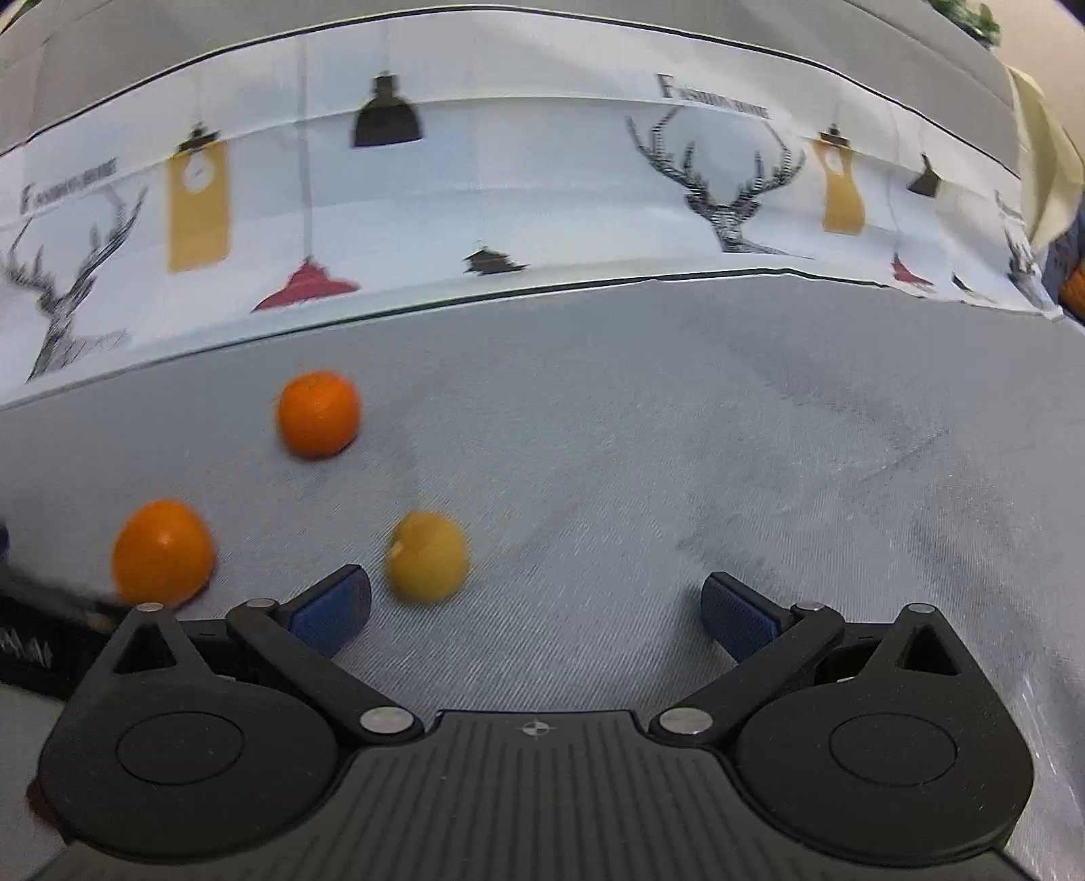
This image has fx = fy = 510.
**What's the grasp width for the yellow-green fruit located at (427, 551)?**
0.023 meters.

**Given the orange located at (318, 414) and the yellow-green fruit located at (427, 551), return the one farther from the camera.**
The orange.

